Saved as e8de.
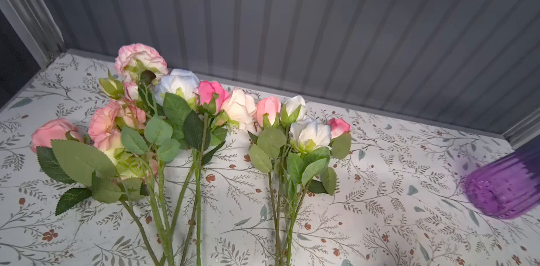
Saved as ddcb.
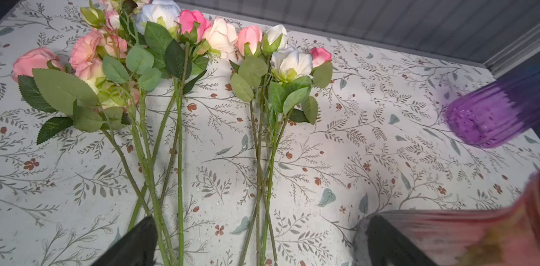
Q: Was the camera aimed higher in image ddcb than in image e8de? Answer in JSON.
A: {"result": "no"}
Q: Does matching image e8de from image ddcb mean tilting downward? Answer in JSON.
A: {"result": "no"}
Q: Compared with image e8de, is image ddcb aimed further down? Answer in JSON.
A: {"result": "yes"}
